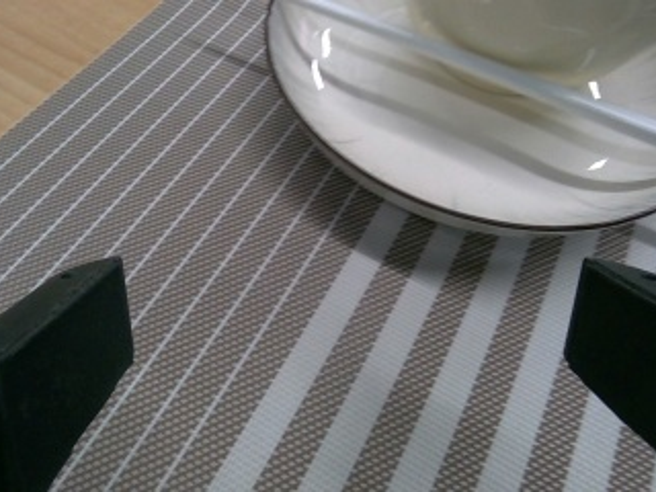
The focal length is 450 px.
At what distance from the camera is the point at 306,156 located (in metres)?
0.18

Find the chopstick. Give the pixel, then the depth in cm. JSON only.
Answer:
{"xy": [527, 87], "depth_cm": 16.2}

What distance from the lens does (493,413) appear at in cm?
14.2

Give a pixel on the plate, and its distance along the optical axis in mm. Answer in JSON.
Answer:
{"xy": [386, 154], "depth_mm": 177}

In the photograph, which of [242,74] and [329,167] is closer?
[329,167]

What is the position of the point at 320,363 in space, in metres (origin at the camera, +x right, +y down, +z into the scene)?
(-0.002, 0.038, 0.145)

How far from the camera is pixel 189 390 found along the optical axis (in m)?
0.14

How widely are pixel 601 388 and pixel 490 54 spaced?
4.91 inches

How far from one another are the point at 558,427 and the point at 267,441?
3.57 inches

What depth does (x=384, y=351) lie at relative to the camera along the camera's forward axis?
14.9 centimetres

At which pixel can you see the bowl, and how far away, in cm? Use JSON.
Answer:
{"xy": [540, 31], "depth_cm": 14.7}

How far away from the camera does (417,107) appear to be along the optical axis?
0.19 m

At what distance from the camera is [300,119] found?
0.15 meters

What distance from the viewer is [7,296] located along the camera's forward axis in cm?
14.8

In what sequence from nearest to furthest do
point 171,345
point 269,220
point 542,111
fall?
point 171,345 → point 269,220 → point 542,111

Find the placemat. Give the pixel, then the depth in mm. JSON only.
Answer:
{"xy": [283, 308], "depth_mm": 154}

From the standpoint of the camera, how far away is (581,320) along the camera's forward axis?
0.09 metres

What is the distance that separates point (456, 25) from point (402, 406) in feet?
0.44

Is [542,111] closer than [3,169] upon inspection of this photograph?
No

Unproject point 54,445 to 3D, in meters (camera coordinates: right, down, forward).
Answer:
(-0.040, 0.029, 0.063)
